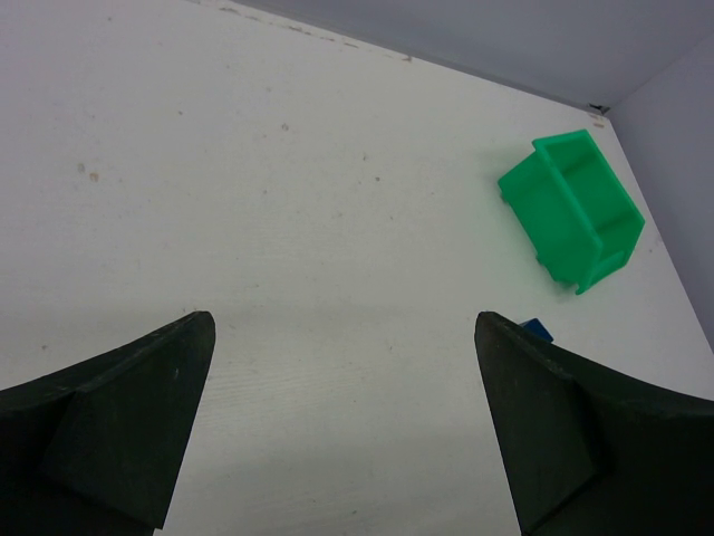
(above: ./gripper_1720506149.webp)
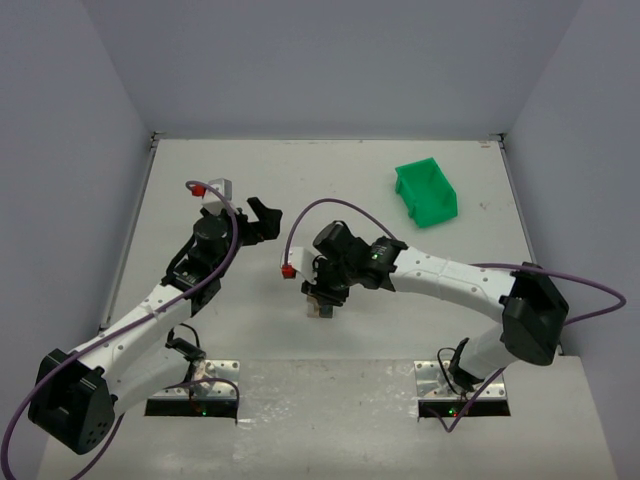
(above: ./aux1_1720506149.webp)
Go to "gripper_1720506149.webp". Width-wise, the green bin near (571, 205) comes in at 14 cm.
